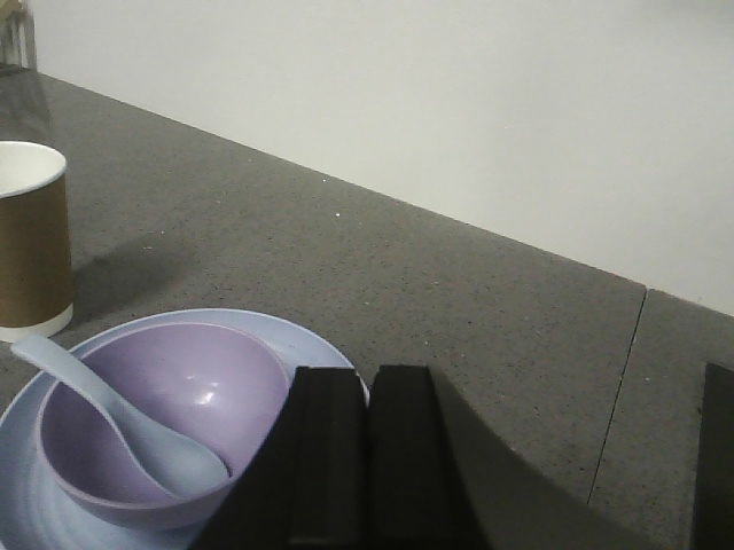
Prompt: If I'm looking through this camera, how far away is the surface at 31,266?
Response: 40.4 centimeters, roughly.

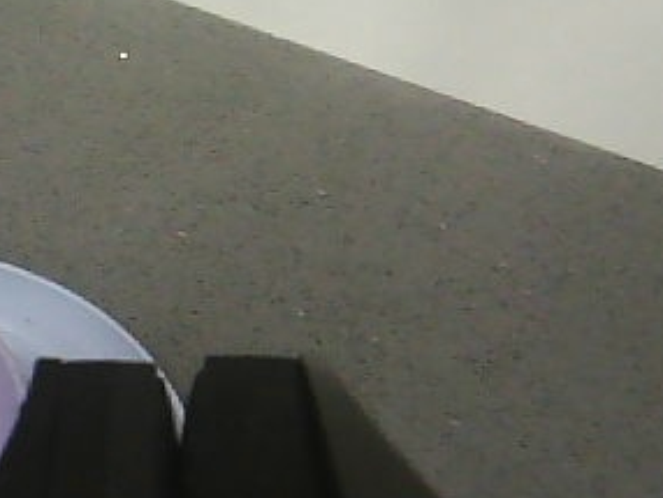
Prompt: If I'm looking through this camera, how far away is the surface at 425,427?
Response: 46.0 centimeters, roughly.

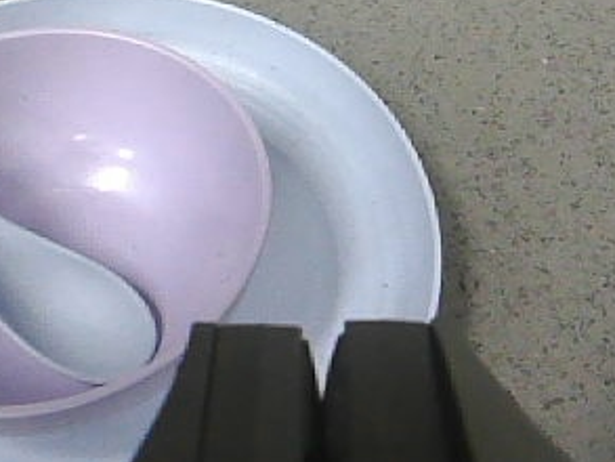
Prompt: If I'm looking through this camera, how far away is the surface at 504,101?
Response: 42.0 centimeters, roughly.

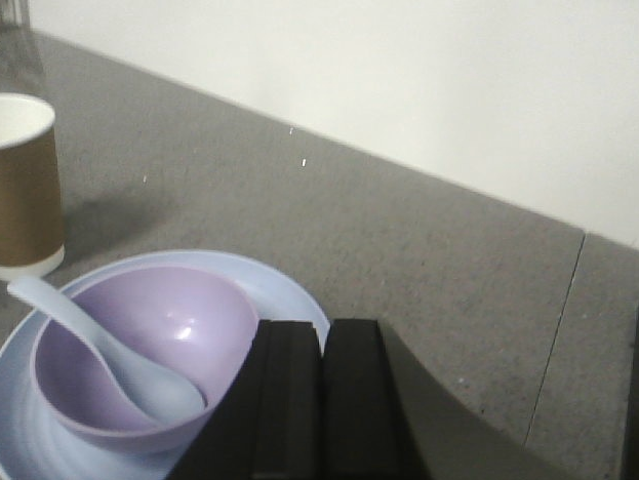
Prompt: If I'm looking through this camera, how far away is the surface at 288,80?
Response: 71.4 centimeters, roughly.

